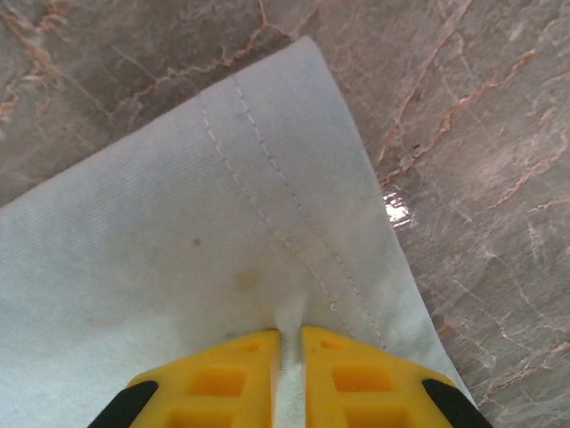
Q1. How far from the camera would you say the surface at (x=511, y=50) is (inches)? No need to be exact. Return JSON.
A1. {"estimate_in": 3}

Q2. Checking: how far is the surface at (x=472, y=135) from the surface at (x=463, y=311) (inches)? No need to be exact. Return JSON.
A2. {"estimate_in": 2}

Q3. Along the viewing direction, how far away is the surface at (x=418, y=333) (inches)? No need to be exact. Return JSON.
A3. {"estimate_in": 4}

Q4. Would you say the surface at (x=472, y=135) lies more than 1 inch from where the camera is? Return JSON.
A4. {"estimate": true}

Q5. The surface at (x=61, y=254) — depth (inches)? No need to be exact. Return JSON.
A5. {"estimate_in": 3}

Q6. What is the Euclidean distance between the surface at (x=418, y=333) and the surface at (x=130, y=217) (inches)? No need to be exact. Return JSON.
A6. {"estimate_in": 3}

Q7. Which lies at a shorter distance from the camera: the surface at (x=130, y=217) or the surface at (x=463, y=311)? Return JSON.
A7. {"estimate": "surface at (x=130, y=217)"}

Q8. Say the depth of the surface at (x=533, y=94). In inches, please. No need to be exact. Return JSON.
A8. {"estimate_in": 3}

